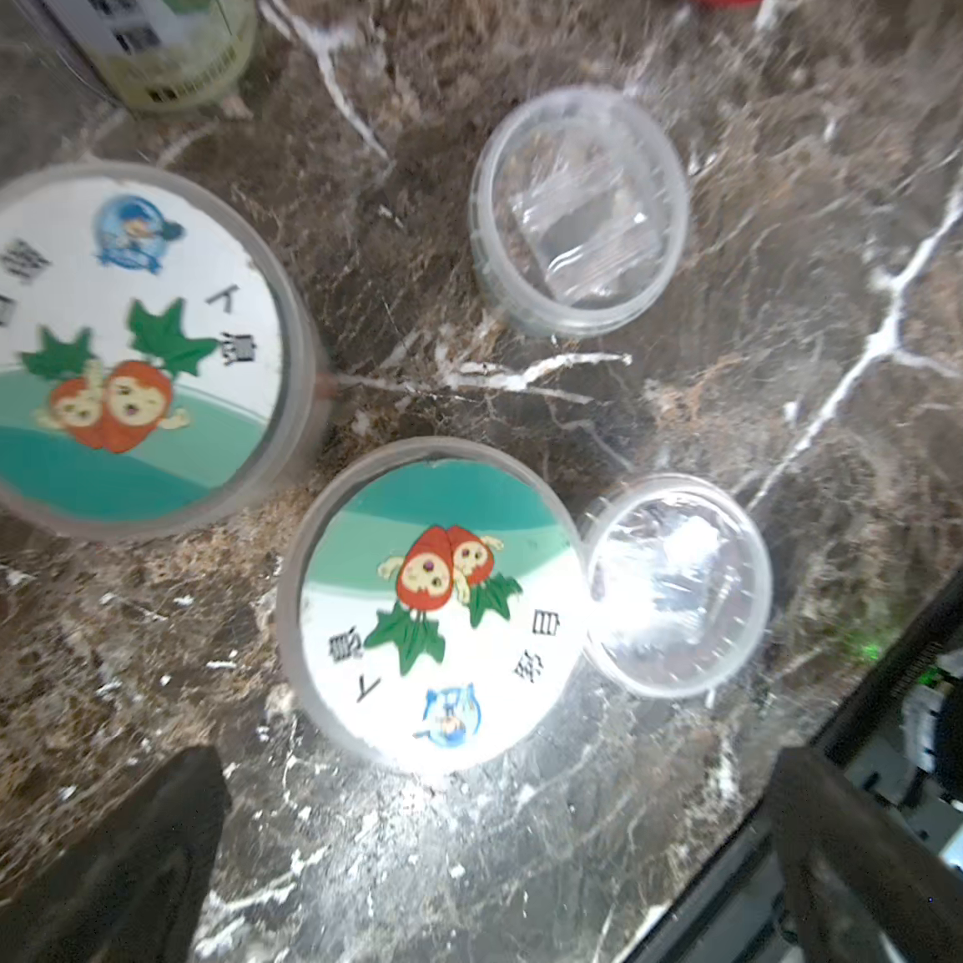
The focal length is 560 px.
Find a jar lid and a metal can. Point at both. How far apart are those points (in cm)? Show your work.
Jar lid: at (433, 575), depth ~ 14.7 cm
Metal can: at (149, 29), depth ~ 17.3 cm
Offset across the image ~ 17.8 cm
Depth offset = 17.3 - 14.7 = 2.6 cm
Total distance = sqrt(offset across the image**2 + depth offset**2) = sqrt(17.8**2 + 2.6**2) = 18.0 cm
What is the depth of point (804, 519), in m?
0.262
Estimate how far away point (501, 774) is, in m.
0.240
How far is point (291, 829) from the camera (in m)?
0.226
